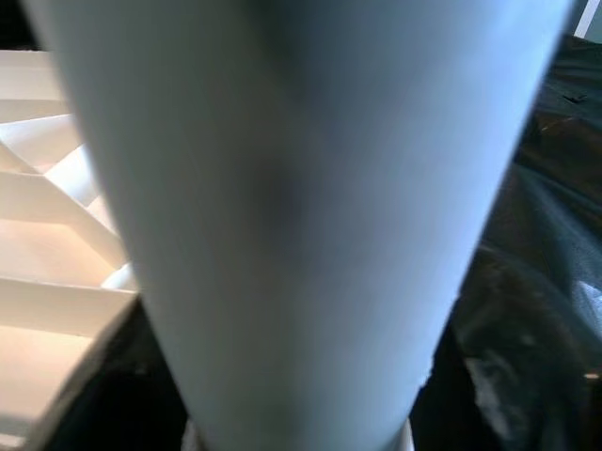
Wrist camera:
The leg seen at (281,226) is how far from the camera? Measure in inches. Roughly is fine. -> 2 inches
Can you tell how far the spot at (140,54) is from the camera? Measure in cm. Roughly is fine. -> 4 centimetres
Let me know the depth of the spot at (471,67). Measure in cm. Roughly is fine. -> 4 centimetres
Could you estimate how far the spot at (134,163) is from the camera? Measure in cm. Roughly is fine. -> 5 centimetres
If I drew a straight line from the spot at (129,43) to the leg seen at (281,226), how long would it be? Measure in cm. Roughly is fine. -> 3 centimetres
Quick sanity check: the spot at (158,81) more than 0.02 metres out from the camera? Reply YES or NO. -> YES
